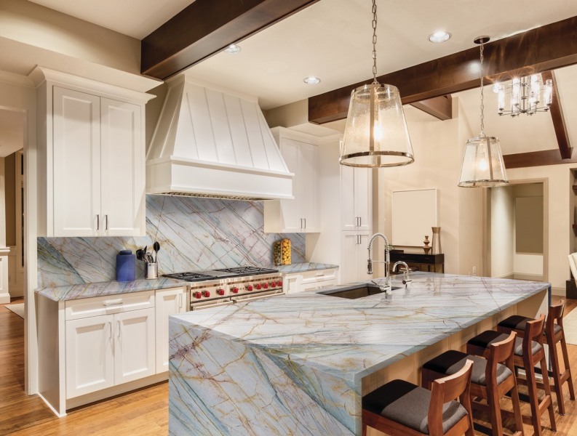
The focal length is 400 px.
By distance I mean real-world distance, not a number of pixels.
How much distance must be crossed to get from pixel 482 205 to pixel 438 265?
2028 mm

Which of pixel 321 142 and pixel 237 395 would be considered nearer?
pixel 237 395

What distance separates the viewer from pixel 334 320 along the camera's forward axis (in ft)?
6.97

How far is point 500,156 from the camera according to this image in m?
3.17

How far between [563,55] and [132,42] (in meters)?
3.33

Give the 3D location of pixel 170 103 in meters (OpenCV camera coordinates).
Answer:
(-1.17, -1.13, 3.94)

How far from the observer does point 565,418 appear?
285 cm

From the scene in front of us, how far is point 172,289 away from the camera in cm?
351

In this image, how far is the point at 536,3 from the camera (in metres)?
2.71

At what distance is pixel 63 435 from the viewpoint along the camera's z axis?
105 inches

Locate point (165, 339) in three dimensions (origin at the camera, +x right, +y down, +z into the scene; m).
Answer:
(-1.08, 1.07, 3.48)

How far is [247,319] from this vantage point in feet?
7.13

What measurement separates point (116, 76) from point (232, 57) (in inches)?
38.6

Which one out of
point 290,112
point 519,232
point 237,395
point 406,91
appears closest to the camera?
point 237,395

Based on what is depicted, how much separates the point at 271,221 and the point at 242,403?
319 centimetres

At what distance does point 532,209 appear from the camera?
10.8 m

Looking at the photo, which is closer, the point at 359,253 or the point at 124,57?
the point at 124,57

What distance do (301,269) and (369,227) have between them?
1473mm

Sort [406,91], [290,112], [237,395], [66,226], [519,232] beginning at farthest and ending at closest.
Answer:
1. [519,232]
2. [290,112]
3. [406,91]
4. [66,226]
5. [237,395]

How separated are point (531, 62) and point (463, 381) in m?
2.66

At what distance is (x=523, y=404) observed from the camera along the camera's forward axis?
3.09 meters

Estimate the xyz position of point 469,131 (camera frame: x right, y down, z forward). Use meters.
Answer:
(3.56, -1.70, 7.83)

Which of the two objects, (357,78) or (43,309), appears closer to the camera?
(43,309)
